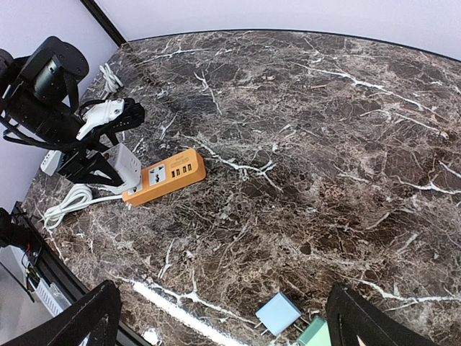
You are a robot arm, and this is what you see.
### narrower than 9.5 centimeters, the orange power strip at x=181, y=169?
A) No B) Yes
B

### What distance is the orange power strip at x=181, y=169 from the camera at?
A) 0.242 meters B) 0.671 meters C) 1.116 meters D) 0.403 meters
D

